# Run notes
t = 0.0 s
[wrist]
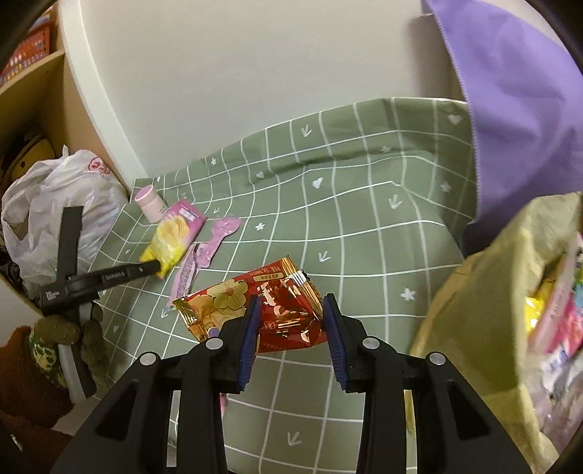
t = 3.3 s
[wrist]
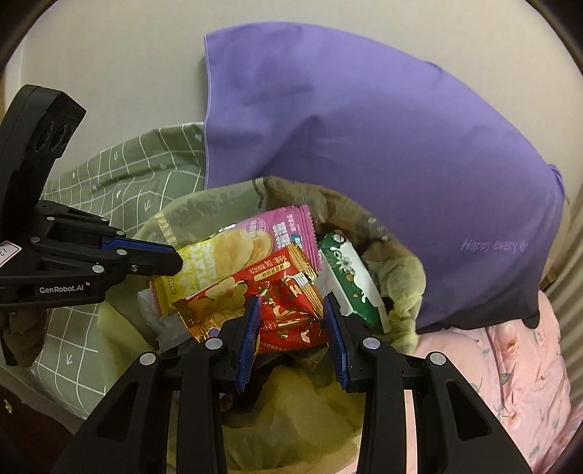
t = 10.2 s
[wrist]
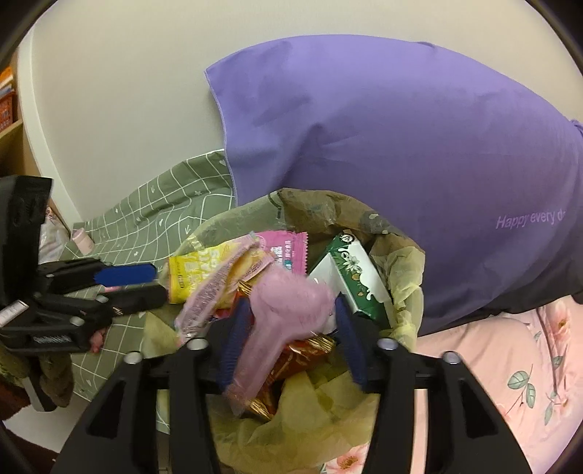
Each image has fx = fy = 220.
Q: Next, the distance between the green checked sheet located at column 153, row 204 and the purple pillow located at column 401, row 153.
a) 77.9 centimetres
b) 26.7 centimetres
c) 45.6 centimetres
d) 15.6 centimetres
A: c)
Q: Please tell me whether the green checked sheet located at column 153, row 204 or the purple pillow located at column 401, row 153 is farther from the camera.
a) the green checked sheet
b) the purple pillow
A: a)
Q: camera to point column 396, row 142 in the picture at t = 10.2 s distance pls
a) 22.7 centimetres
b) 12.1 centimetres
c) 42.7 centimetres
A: a)
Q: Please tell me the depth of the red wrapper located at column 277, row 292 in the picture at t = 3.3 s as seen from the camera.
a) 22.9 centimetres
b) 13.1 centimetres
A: b)
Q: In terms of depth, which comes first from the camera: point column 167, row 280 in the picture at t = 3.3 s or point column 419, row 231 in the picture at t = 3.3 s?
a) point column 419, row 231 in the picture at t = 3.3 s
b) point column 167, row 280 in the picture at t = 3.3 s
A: b)
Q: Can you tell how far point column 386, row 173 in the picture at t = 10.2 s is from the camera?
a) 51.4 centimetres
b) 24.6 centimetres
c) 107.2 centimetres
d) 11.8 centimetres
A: b)
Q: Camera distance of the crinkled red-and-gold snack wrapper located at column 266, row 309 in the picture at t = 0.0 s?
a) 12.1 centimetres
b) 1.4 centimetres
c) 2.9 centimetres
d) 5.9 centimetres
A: a)
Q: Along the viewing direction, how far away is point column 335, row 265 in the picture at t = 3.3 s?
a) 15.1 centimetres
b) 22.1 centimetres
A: a)
